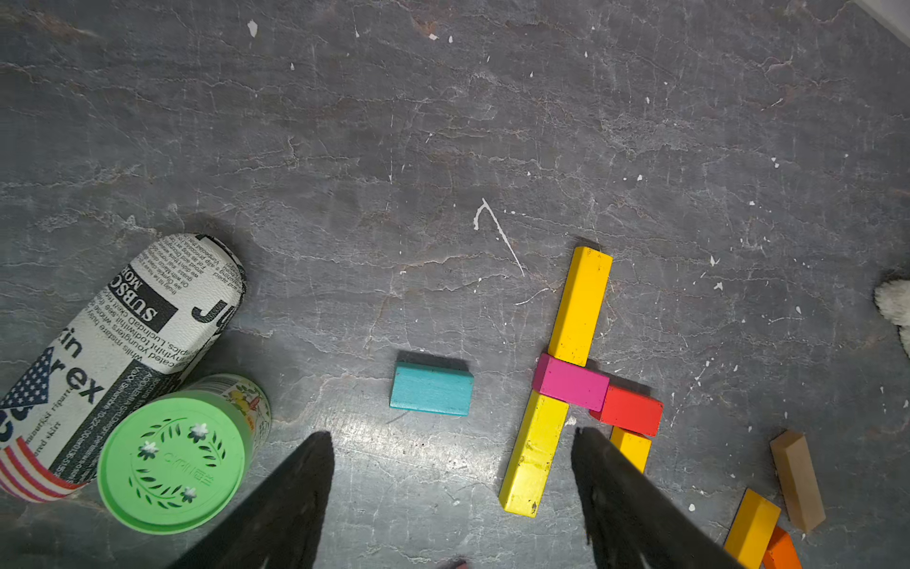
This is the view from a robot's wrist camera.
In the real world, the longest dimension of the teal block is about 6 cm.
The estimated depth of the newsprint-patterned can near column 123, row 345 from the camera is 18 cm.
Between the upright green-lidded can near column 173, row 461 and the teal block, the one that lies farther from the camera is the teal block.
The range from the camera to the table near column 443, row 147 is 26 cm.
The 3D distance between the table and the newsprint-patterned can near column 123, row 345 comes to 23 cm.
